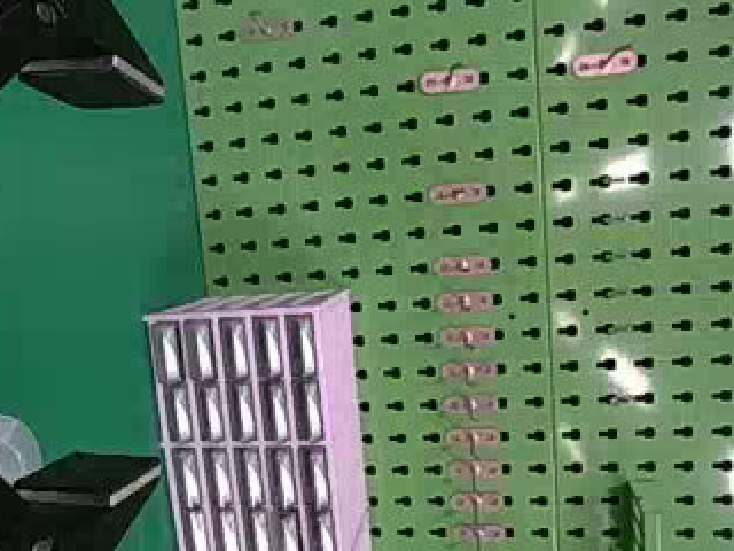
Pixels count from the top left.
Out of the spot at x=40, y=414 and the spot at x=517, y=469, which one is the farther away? The spot at x=517, y=469.
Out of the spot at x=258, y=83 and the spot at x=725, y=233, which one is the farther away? The spot at x=258, y=83.
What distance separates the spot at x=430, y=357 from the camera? 27.9 in.
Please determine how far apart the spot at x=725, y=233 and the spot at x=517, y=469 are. 16.8 in.
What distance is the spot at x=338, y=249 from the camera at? 28.2 in.
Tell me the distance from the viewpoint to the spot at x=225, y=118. 28.6 in.
